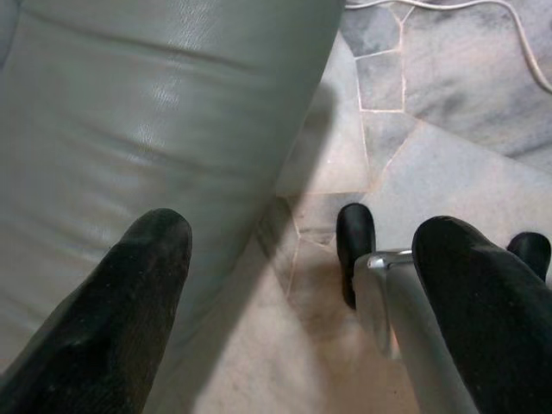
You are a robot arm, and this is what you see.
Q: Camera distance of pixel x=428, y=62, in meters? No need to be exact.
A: Approximately 0.64 m.
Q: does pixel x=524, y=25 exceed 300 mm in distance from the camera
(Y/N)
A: Y
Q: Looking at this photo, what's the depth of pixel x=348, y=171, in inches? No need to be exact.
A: About 26 in.
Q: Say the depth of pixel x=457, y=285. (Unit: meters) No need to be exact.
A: About 0.08 m from the camera.
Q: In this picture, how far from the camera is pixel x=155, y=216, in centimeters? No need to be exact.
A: Looks like 9 cm.
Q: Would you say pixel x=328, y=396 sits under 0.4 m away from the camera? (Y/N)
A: N
